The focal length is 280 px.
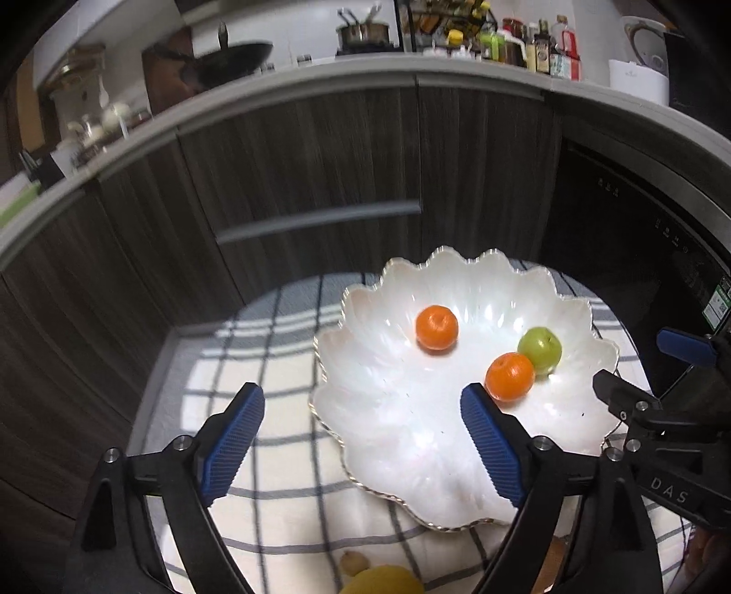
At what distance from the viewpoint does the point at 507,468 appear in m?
0.068

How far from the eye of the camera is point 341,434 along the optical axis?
192 mm

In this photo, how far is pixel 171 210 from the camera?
0.633 metres

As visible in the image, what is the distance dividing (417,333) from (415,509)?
0.582 ft

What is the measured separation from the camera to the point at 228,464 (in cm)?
7.3

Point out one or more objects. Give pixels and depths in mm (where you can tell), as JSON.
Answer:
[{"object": "checked cloth", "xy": [283, 347], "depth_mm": 330}, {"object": "black wok", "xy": [238, 52]}, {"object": "steel pot", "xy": [362, 32]}, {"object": "wall", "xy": [292, 27]}, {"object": "white kettle", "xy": [640, 68]}, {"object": "yellow fruit", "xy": [384, 580]}]

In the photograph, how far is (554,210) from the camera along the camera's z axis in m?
0.641

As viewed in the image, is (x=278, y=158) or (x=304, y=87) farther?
(x=278, y=158)

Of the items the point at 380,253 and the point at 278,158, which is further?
the point at 380,253

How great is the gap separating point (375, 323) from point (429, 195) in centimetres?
53.3

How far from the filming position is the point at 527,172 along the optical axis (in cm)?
62.4

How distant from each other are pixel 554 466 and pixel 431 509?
128 millimetres

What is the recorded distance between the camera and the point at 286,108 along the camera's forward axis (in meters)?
0.503

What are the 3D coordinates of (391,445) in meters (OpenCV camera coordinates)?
(0.025, 0.116, 0.222)

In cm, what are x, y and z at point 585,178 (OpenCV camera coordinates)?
(54.9, -32.6, 46.7)

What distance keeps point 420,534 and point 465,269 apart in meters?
0.278

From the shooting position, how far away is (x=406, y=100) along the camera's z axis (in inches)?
19.90

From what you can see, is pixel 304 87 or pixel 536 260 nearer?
pixel 304 87
